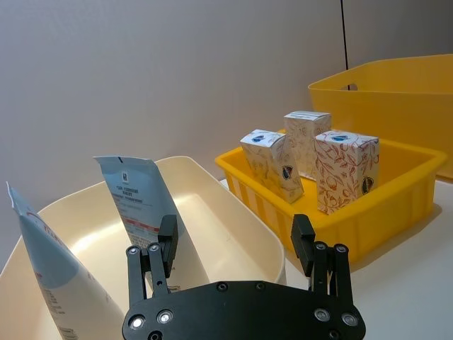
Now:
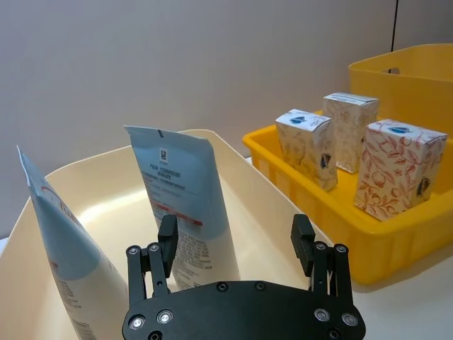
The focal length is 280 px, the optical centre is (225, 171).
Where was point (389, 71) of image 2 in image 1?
[348, 87]
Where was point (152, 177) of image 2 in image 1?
[119, 196]
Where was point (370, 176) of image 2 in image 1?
[325, 181]
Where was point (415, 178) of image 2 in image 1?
[357, 178]
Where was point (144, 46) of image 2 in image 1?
[120, 88]
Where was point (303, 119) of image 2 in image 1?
[262, 137]
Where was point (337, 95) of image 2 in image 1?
[295, 114]
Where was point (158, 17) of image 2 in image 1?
[130, 63]
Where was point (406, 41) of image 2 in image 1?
[359, 59]
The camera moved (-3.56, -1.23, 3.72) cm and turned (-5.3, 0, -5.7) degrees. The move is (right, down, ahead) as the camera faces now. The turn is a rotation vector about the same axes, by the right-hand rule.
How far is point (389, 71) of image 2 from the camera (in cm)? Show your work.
In image 1: (348, 87)
Lens distortion: small
Without the rotation = (348, 87) rotated by (5.3, 0, 5.7) degrees = (361, 71)
Shift in x = 361 - 389 = -28 px
Pixels from centre = 361 - 225 = 136 px
Depth = (focal length · move right - pixels from centre · move ahead) / shift = (280 · (-3.56) - 136 · 3.72) / (-28) = (-996.8 - 505.92) / (-28) = -1502.72 / (-28) = 53.7 cm
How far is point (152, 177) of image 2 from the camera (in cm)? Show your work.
In image 1: (119, 196)
Lens distortion: small
Without the rotation = (119, 196) rotated by (5.3, 0, 5.7) degrees = (119, 159)
Shift in x = 119 - 152 = -33 px
Pixels from centre = 119 - 225 = -106 px
Depth = (focal length · move right - pixels from centre · move ahead) / shift = (280 · (-3.56) - (-106) · 3.72) / (-33) = (-996.8 - (-394.32)) / (-33) = -602.48 / (-33) = 18.3 cm
